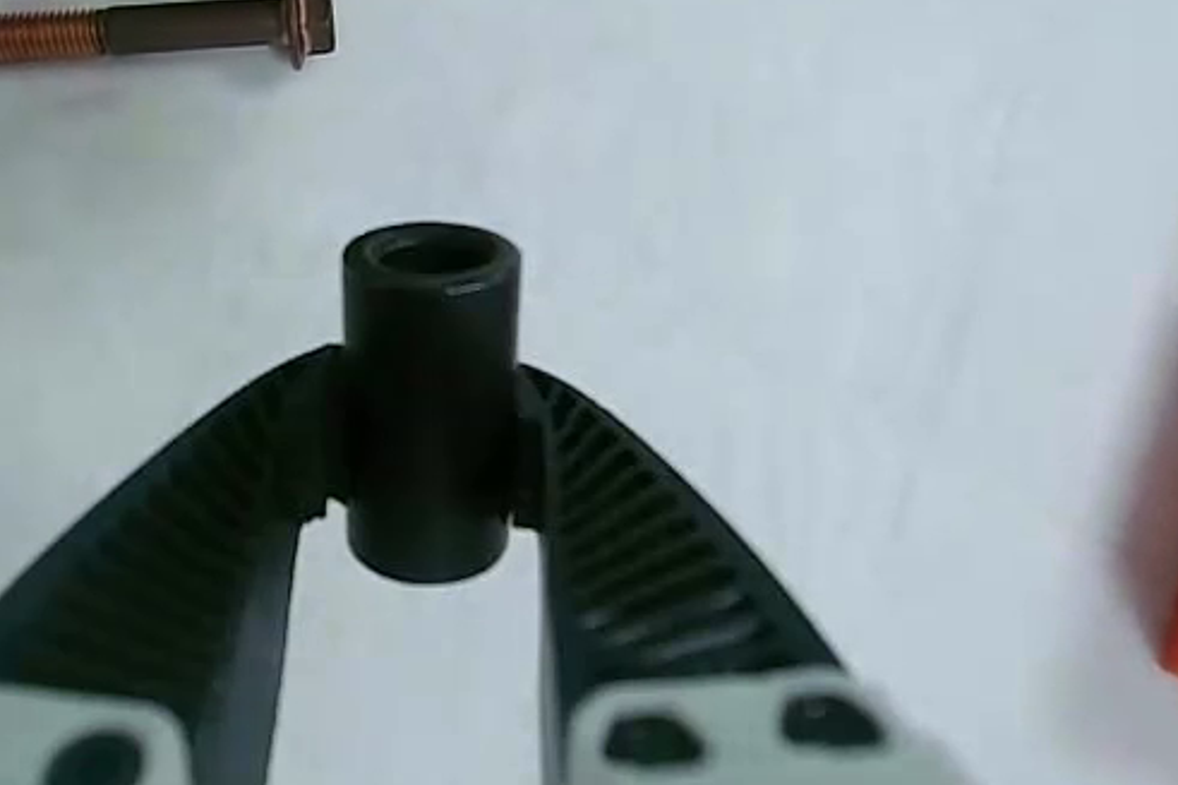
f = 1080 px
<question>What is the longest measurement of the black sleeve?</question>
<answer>Around 4 cm, longest side.</answer>
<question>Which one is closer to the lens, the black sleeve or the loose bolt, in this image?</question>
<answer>The black sleeve is closest.</answer>
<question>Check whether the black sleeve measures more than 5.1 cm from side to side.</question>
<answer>no</answer>
